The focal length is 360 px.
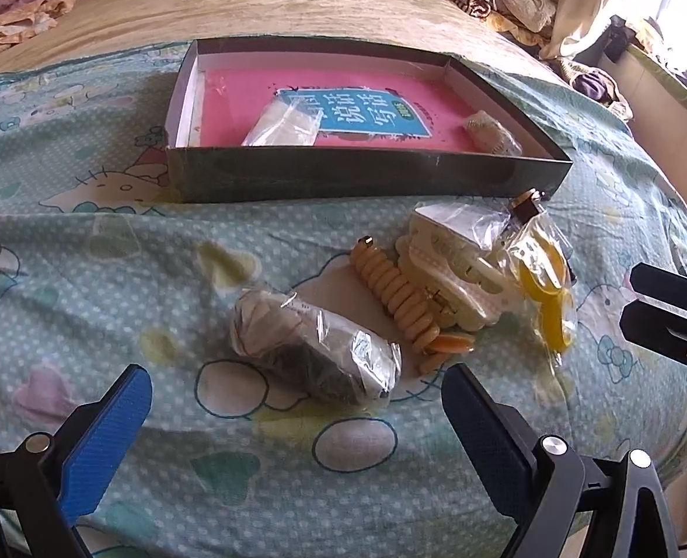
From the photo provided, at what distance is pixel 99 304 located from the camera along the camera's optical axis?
145 millimetres

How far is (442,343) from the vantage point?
0.166 metres

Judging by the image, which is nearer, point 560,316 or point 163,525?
point 163,525

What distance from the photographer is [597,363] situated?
0.190 metres

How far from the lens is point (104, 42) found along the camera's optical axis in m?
0.370

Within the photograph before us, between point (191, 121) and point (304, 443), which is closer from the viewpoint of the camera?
point (304, 443)

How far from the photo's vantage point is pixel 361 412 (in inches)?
5.81

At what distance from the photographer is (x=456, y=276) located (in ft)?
0.582

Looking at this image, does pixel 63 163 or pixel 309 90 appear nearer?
pixel 63 163

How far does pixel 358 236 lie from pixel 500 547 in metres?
0.196

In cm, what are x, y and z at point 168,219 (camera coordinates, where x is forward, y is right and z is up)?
(16.7, -8.9, 3.1)

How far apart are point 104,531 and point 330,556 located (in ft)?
0.316

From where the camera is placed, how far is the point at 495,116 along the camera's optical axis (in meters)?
0.326

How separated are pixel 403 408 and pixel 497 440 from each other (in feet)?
0.254

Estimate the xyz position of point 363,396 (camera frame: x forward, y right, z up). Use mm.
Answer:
(139, 9, -47)

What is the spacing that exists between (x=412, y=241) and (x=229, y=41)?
29.0 cm

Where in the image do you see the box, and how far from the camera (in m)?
[353, 179], 0.203 m

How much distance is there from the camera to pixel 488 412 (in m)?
0.087
